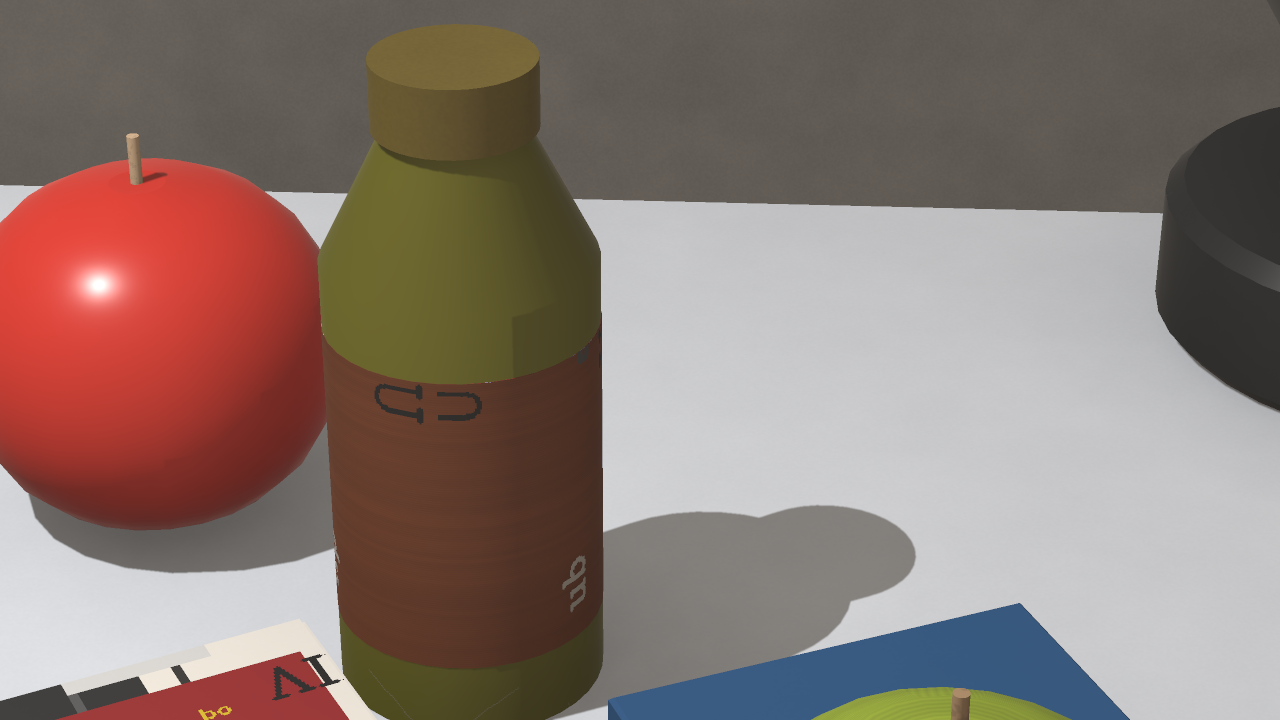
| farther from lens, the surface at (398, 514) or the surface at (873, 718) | The surface at (398, 514). |
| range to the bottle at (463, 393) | 48 cm. |
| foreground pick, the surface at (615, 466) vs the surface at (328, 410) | The surface at (328, 410). |
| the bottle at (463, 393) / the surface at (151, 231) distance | 10 cm. |
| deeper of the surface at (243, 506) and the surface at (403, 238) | The surface at (243, 506). |
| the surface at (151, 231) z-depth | 54 cm. |
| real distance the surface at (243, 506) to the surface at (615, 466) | 8 cm. |
